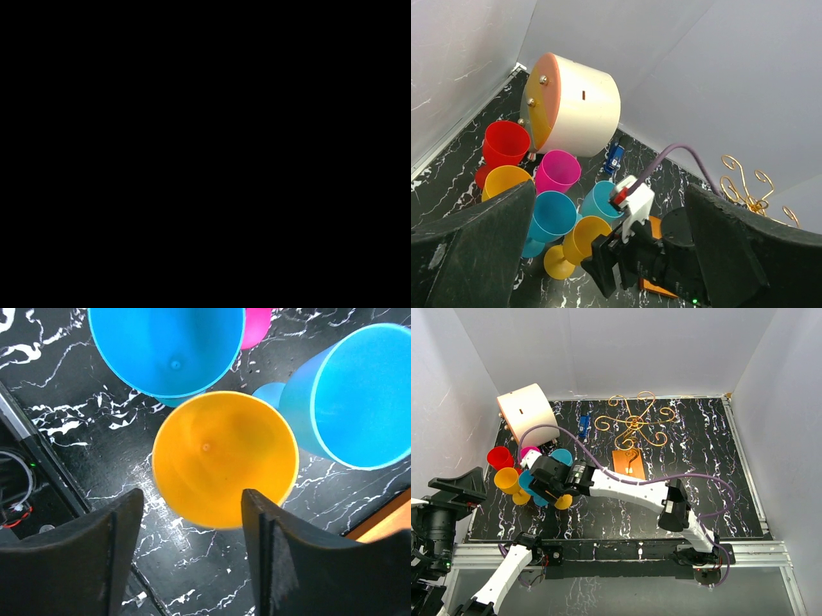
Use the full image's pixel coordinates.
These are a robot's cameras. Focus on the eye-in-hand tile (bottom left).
1. Quick one: depth of point (x=221, y=510), in millimetres? A rough figure will do.
The depth is 168 mm.
2. dist point (x=288, y=598) to point (x=77, y=511), in millimetres? A rough figure will do.
I'd say 289 mm.
3. Work out how far point (x=221, y=510) is from point (x=381, y=351). [millimetres] A rough figure will do.
My estimate is 147 mm.
4. does point (x=288, y=598) sit further than 33 mm away from the lens
Yes
5. Point (x=159, y=455) and point (x=77, y=511): which one is nearer to the camera?
Point (x=159, y=455) is closer to the camera.
6. whats closer to the camera point (x=61, y=596) or point (x=382, y=521)
That would be point (x=61, y=596).
7. Estimate the camera's range to point (x=381, y=351). [millimetres] A rough figure will do.
About 163 mm.
8. Please estimate how far point (x=159, y=455) lies from point (x=382, y=521). [millimetres] A rough figure will do.
Around 323 mm, point to point.
